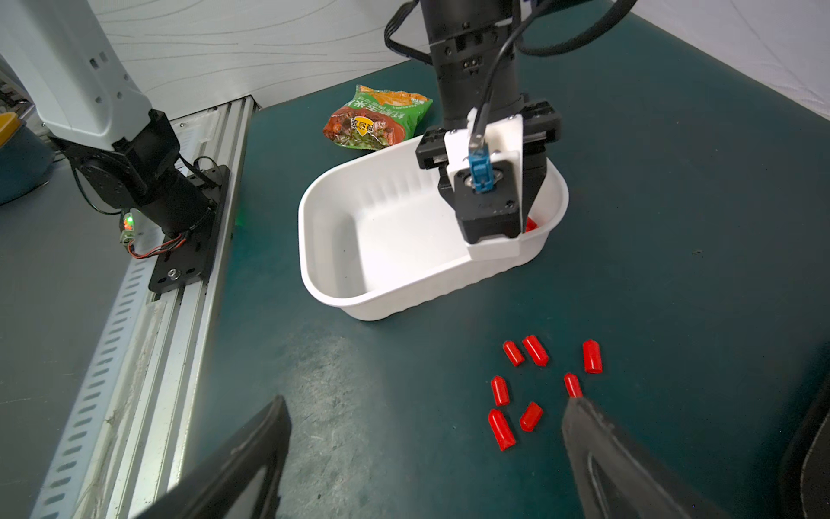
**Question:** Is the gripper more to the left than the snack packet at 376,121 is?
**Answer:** No.

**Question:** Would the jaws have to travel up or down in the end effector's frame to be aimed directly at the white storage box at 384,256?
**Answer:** Down.

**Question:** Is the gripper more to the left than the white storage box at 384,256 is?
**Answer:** No.

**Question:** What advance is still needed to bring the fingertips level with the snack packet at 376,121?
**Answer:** Approx. 0.376m.

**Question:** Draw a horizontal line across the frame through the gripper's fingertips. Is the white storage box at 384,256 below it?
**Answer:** No.

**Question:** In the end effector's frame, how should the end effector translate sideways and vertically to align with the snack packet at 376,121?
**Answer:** Left by 0.067m, up by 0.060m.

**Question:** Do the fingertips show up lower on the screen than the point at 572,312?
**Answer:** Yes.

